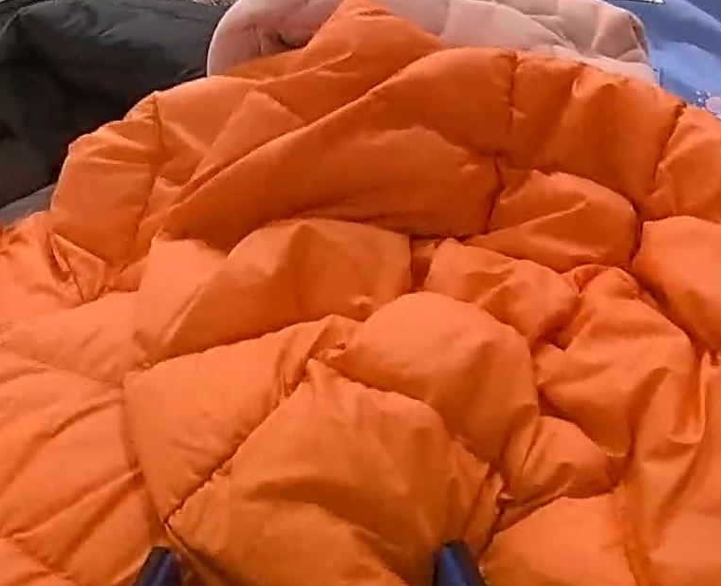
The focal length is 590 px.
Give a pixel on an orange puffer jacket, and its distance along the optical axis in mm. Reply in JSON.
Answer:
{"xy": [414, 382], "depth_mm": 111}

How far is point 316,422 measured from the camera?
0.102 metres

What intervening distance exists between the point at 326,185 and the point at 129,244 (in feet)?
0.298

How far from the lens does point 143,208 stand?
217mm

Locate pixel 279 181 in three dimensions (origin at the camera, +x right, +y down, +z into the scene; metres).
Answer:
(-0.023, -0.033, 0.168)

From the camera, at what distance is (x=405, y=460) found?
3.97 inches

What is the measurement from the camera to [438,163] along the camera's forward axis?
0.179 meters

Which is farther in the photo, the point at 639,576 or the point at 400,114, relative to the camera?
the point at 400,114

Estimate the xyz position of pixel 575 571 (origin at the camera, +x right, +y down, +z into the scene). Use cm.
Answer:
(4.3, 5.2, 9.9)

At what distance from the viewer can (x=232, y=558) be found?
0.092 m

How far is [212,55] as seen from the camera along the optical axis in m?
0.238

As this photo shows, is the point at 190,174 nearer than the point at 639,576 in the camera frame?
No

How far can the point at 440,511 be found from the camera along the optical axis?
0.102 meters

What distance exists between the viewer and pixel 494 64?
18.3 centimetres

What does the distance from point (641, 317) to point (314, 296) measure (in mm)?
88

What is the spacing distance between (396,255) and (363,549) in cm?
9.2

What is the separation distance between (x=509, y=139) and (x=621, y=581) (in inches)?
5.58

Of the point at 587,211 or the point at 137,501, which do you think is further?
the point at 587,211
